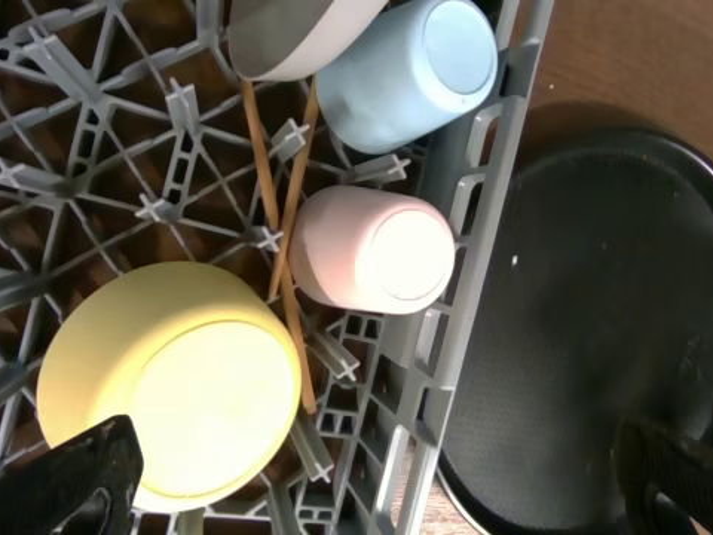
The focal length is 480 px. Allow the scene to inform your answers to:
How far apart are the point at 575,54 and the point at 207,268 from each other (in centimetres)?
32.8

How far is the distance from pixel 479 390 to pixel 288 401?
0.192 meters

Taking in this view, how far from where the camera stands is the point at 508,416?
1.251ft

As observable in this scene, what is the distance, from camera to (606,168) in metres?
0.387

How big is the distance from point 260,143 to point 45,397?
0.165m

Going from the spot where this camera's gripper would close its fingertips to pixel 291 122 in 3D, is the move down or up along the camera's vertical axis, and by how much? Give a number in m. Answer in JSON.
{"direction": "up", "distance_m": 0.101}

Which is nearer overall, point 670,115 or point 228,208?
point 228,208

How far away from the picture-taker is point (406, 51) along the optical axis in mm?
221

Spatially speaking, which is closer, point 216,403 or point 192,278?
point 216,403

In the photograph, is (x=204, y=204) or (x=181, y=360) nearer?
(x=181, y=360)

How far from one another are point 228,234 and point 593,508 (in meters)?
0.389

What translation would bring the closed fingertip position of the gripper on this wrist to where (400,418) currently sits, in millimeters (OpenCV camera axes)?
(22, 55, 188)

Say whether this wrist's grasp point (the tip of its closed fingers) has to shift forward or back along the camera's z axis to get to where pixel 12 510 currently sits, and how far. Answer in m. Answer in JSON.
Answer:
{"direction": "back", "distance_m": 0.029}

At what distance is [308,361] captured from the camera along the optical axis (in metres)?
0.316

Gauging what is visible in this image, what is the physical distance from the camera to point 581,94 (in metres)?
0.380

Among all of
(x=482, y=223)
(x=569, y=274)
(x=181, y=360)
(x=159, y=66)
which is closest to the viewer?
(x=181, y=360)

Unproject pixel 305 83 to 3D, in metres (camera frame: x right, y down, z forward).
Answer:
(-0.031, -0.113, 0.299)

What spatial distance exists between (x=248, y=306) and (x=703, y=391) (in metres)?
0.451

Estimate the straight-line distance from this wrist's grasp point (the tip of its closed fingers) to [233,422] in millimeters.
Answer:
138

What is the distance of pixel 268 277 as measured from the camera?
30.9cm

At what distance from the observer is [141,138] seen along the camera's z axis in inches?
11.15

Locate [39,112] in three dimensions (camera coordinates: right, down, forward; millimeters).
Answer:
(-167, -82, 261)

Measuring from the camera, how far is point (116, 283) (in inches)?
9.04

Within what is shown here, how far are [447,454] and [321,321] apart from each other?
0.149m

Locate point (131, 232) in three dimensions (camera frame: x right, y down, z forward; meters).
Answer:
(-0.129, -0.020, 0.283)

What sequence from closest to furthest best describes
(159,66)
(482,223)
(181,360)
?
(181,360) < (482,223) < (159,66)

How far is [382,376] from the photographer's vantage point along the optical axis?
12.79 inches
